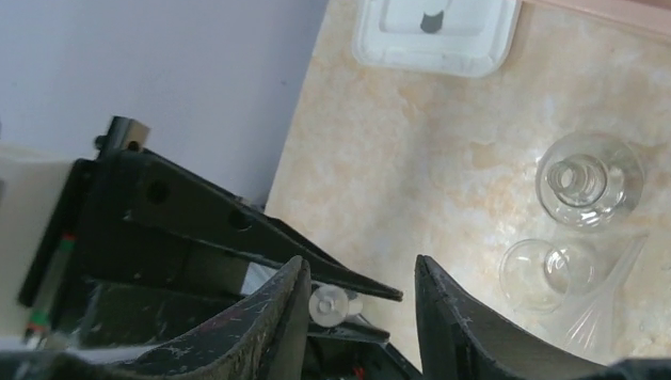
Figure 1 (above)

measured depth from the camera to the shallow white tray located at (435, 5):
501 millimetres.
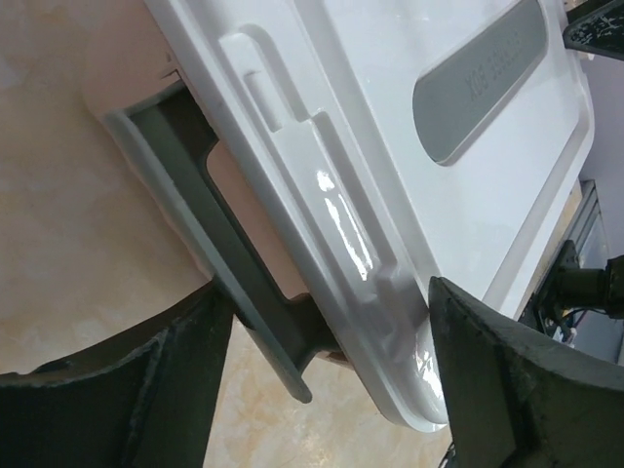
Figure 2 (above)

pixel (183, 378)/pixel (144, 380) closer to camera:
Pixel (144, 380).
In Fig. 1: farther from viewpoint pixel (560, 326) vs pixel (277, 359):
Pixel (560, 326).
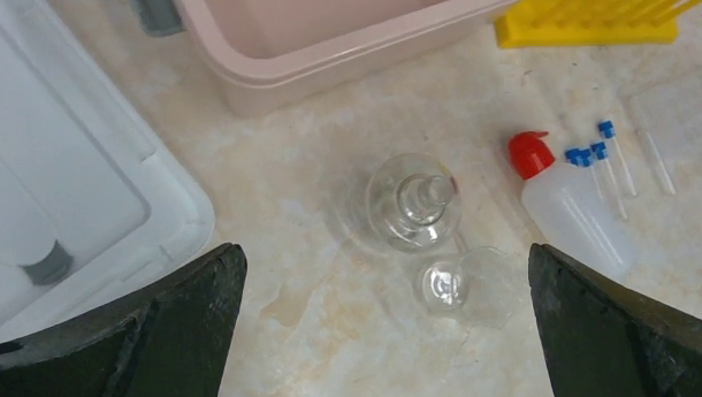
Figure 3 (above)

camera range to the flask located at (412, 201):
356 millimetres.
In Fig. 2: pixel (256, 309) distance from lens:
124 millimetres.
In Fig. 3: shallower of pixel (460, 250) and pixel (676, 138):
Pixel (460, 250).
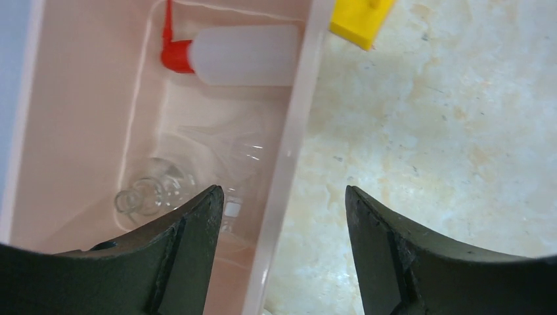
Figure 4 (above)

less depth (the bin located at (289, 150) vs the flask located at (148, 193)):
The bin.
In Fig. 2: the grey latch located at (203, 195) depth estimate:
115 millimetres.
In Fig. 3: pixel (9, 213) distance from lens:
352 millimetres.
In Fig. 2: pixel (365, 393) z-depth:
351 millimetres.
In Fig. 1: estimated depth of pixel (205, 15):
620 millimetres.
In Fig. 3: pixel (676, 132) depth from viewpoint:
523 millimetres.
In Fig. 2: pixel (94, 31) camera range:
222 millimetres.
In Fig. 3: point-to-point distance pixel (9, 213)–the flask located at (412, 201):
277 millimetres.
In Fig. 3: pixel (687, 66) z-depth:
545 millimetres.
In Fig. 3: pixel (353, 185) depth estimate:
421 millimetres.
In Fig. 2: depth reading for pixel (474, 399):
101 millimetres.
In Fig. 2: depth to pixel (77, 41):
217 millimetres.
